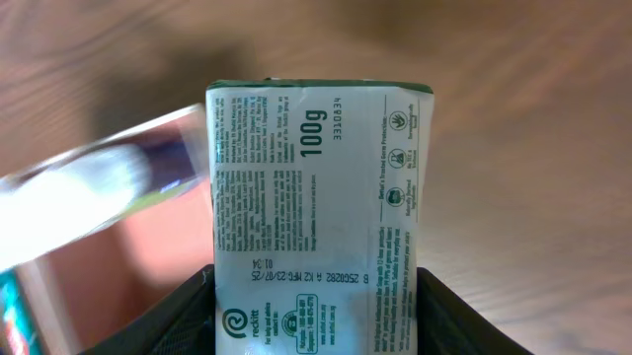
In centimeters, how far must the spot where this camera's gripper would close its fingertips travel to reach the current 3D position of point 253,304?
2.1

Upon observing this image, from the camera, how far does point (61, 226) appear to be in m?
0.185

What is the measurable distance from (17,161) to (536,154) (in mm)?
518

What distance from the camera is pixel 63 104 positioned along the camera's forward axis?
0.332 m

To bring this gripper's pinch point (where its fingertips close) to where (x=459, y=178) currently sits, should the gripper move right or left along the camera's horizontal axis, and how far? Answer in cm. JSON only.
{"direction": "right", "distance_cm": 11.7}

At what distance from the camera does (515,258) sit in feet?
0.832

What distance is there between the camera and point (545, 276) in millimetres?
251

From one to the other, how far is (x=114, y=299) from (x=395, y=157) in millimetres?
335

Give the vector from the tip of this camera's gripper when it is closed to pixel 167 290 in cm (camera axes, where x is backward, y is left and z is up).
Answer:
(-24.2, 15.4, -8.6)

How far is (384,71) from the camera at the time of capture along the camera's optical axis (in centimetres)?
25.4

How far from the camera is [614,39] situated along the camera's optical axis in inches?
8.52

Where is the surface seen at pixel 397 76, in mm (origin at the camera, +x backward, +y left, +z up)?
(-253, -67, 79)

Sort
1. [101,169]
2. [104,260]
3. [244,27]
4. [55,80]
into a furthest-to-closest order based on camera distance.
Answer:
[55,80] > [104,260] > [244,27] > [101,169]

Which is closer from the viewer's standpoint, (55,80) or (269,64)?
(269,64)

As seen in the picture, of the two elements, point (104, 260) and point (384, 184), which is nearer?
point (384, 184)

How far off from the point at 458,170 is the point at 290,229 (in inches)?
8.40

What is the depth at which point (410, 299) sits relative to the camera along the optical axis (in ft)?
0.263

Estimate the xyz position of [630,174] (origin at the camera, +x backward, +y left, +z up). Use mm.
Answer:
(-226, -226, 2)

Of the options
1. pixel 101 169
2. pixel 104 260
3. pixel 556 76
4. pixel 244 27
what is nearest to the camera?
pixel 101 169

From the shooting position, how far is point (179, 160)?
0.767 feet

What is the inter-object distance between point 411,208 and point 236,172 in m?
0.043

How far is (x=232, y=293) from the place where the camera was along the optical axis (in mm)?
80

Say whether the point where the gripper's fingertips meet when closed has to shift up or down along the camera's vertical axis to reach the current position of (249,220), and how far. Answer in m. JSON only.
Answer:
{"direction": "up", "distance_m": 0.024}

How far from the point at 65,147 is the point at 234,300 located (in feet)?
1.196

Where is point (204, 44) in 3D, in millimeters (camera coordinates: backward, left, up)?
(-286, 97, 118)

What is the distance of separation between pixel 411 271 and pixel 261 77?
23.9 centimetres

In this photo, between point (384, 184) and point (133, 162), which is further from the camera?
point (133, 162)
